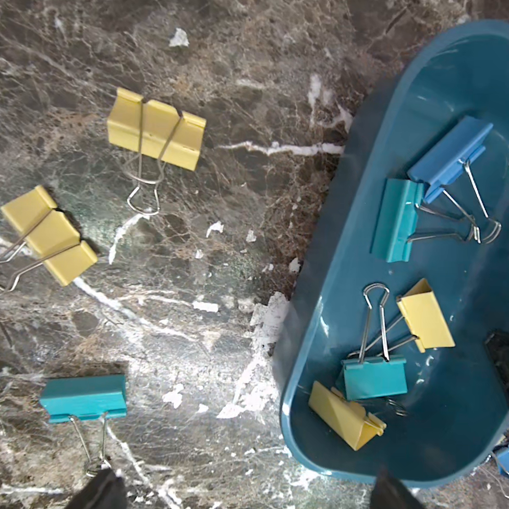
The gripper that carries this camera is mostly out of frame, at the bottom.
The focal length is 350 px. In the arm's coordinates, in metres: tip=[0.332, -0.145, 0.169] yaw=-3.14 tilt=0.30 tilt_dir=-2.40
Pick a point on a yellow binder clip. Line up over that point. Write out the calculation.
Yellow binder clip: at (35, 217)
Where the gripper would land: (194, 305)
Offset right in the image ~ -0.087 m
Offset up in the image ~ 0.059 m
Image right, in the arm's axes = (cos(yaw), sin(yaw)) = (cos(-3.14), sin(-3.14)) = (-1.000, -0.002)
Image up, in the arm's axes = (-sin(yaw), cos(yaw)) = (0.002, -1.000)
Move = offset right * image right + offset up * image up = -0.087 * (-1.000, -0.002) + 0.059 * (0.002, -1.000) = (0.087, -0.059) m
Goal = tip + move = (0.332, -0.145) + (0.087, -0.059) = (0.419, -0.204) m
Length of the move = sqrt(0.087**2 + (-0.059)**2) = 0.105 m
Lined up before moving (within 0.02 m)? 0.105 >= 0.02, so no
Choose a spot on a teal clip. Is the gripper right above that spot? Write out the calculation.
Teal clip: at (376, 376)
Where the gripper would land: (194, 305)
Offset right in the image ~ 0.132 m
Offset up in the image ~ -0.053 m
Image right, in the arm's axes = (cos(yaw), sin(yaw)) = (cos(-3.14), sin(-3.14)) = (-1.000, -0.002)
Image up, in the arm's axes = (-sin(yaw), cos(yaw)) = (0.002, -1.000)
Move = offset right * image right + offset up * image up = 0.132 * (-1.000, -0.002) + (-0.053) * (0.002, -1.000) = (-0.132, 0.053) m
Goal = tip + move = (0.332, -0.145) + (-0.132, 0.053) = (0.200, -0.092) m
Length of the move = sqrt((-0.132)**2 + 0.053**2) = 0.142 m
Lined up (within 0.02 m)? 0.142 >= 0.02, so no
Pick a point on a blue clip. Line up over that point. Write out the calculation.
Blue clip: at (84, 398)
Where the gripper would land: (194, 305)
Offset right in the image ~ -0.073 m
Offset up in the image ~ -0.049 m
Image right, in the arm's axes = (cos(yaw), sin(yaw)) = (cos(-3.14), sin(-3.14)) = (-1.000, -0.002)
Image up, in the arm's axes = (-sin(yaw), cos(yaw)) = (0.002, -1.000)
Move = offset right * image right + offset up * image up = -0.073 * (-1.000, -0.002) + (-0.049) * (0.002, -1.000) = (0.073, 0.049) m
Goal = tip + move = (0.332, -0.145) + (0.073, 0.049) = (0.405, -0.096) m
Length of the move = sqrt(0.073**2 + 0.049**2) = 0.088 m
Lined up before moving (within 0.02 m)? 0.088 >= 0.02, so no
